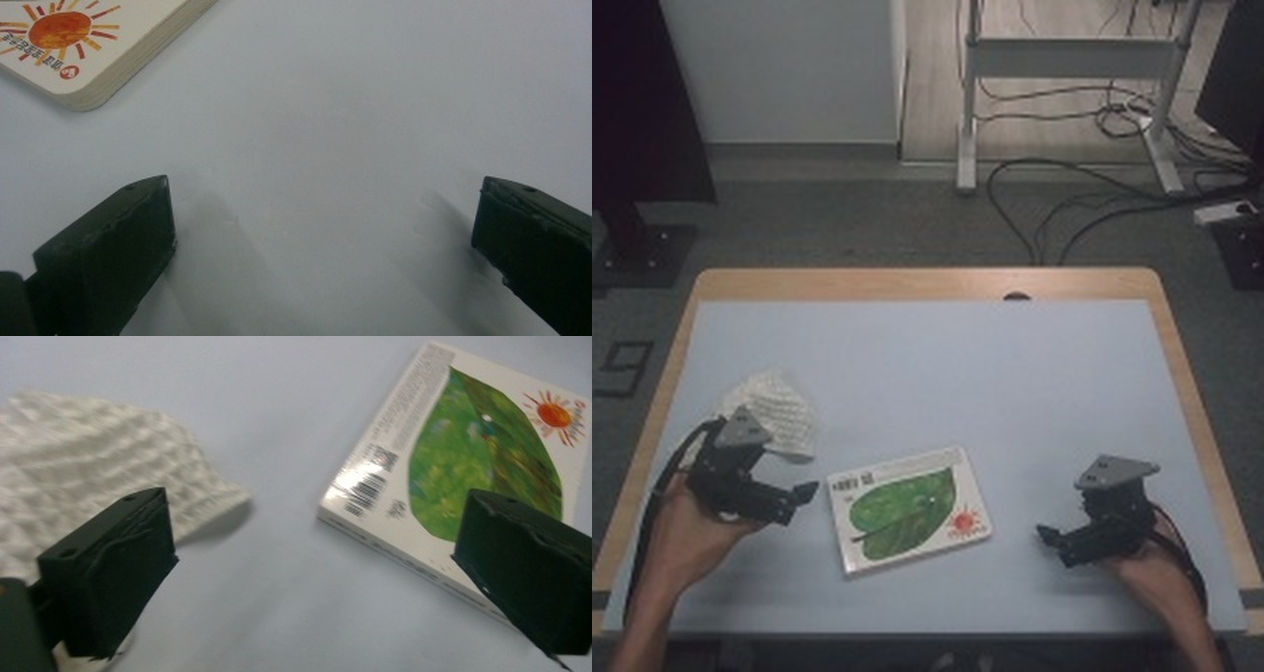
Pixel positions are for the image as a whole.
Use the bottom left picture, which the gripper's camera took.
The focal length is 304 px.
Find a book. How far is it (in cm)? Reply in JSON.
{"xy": [475, 455], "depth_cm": 19.0}
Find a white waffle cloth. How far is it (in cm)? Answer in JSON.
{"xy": [91, 462], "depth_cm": 16.5}
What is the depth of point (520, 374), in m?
0.225
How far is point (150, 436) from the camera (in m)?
0.172
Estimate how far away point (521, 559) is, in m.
0.071
